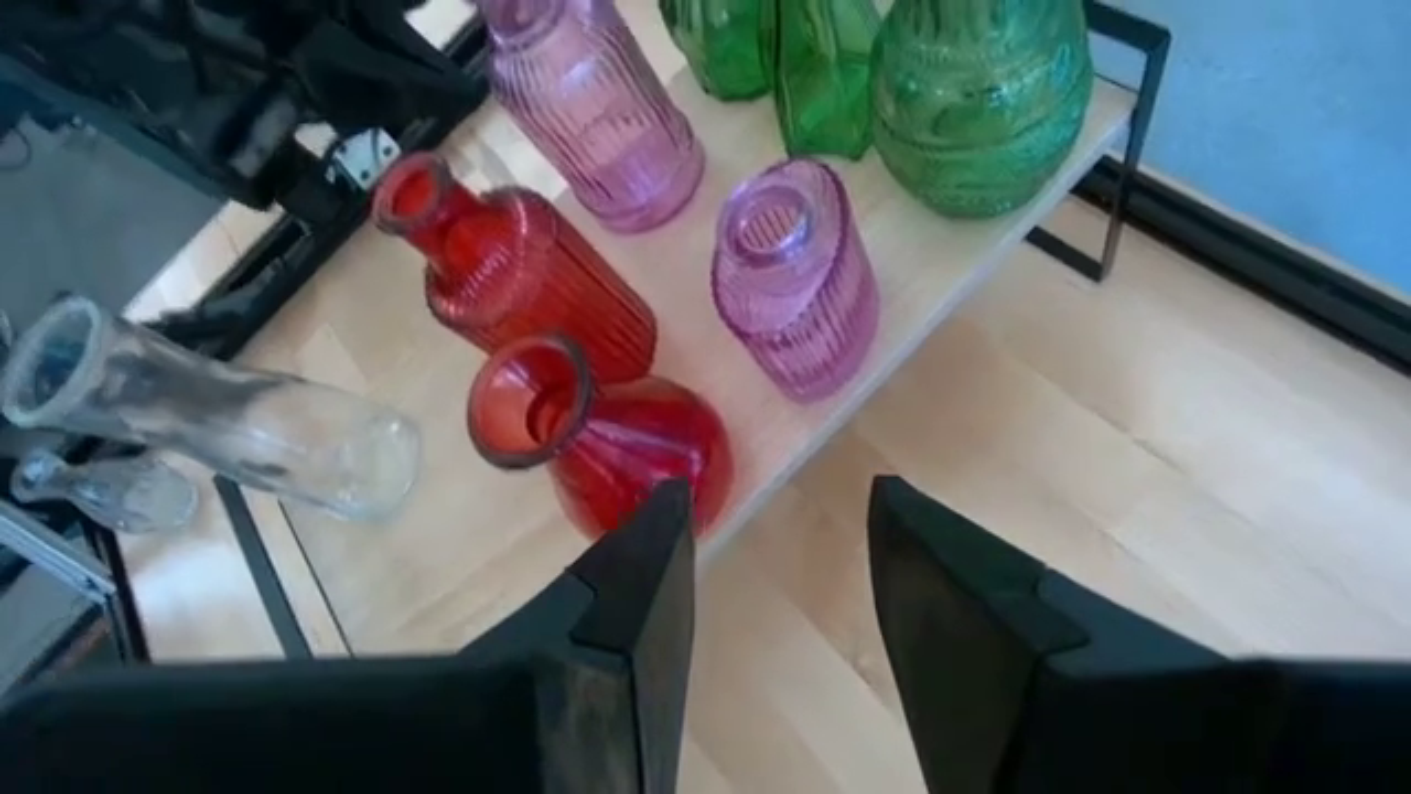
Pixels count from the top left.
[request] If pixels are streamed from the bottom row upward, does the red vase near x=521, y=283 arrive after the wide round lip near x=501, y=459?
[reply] yes
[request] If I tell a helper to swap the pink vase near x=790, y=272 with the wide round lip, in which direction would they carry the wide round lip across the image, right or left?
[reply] right
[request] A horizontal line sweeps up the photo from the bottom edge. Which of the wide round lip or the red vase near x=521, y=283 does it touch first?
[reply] the wide round lip
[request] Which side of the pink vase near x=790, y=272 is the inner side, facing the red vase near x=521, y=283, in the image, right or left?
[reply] left
